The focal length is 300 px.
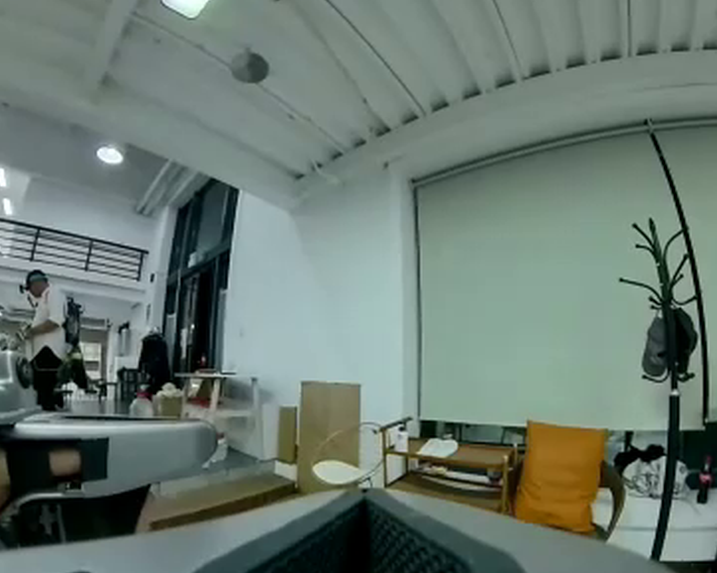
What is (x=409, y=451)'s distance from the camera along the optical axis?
141.3 cm

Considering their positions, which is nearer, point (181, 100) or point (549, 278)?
point (549, 278)

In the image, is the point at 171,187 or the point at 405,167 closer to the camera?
the point at 405,167

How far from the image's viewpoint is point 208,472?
185.2 centimetres

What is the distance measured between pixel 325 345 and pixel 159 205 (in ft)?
21.360

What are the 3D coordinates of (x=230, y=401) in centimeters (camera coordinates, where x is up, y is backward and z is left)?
(-109.0, -263.9, 126.4)

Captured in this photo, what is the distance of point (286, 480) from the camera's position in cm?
201.9

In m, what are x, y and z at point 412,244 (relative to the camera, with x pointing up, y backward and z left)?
(0.318, -2.255, -0.409)

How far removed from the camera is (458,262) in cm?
203.9

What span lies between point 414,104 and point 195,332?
4.478 meters

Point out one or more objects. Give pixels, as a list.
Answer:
- coat stand (668, 343)

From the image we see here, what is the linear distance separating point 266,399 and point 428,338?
168.1 centimetres

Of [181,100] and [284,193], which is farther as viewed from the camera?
[284,193]

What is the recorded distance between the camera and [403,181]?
2.352 metres

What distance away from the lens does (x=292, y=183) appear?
288.0 centimetres

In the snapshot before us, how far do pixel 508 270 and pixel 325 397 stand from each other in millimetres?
1605

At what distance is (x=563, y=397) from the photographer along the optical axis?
140.7 cm

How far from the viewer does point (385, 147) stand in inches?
90.62
